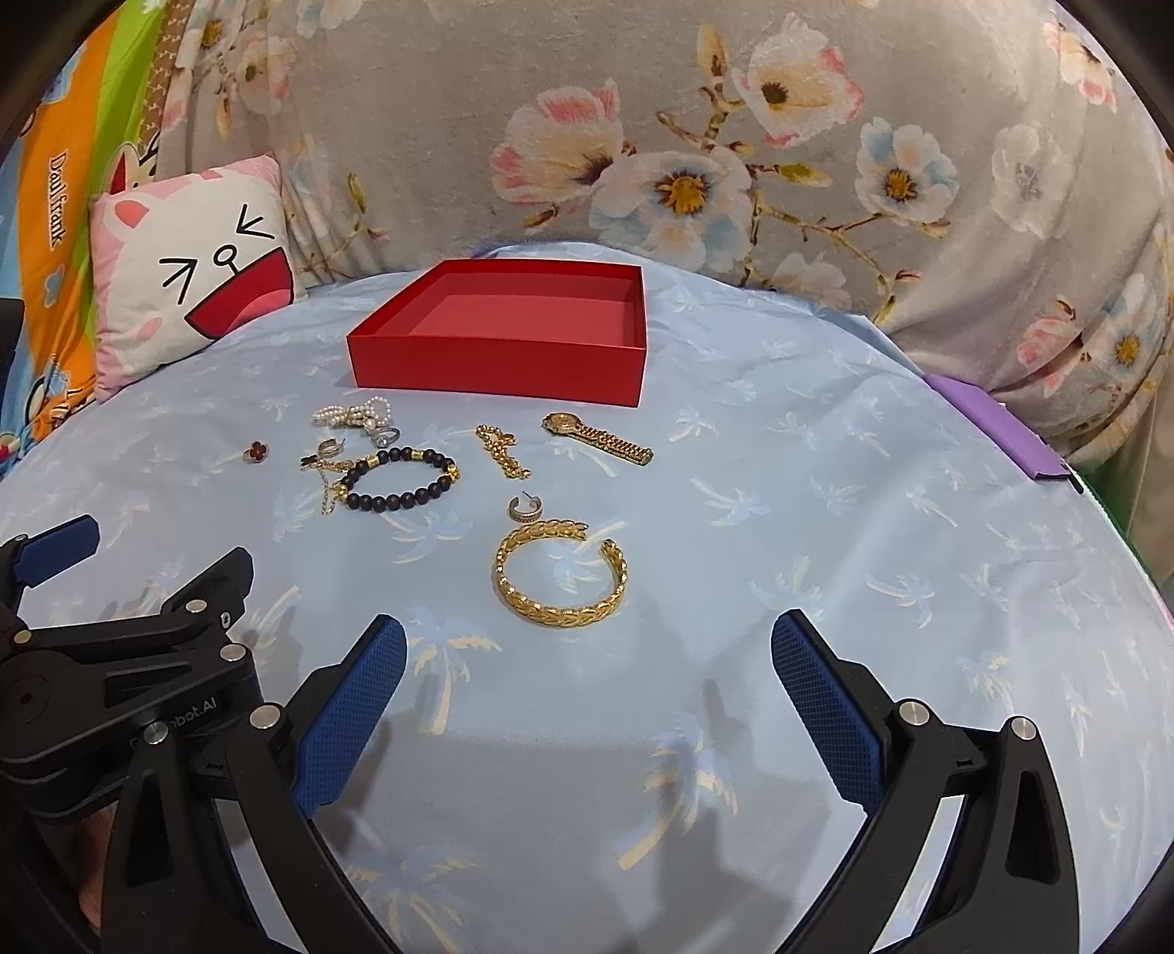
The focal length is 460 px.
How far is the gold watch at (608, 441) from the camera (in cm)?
31.7
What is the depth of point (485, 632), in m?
0.17
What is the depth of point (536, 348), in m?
0.32
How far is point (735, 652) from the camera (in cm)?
17.5
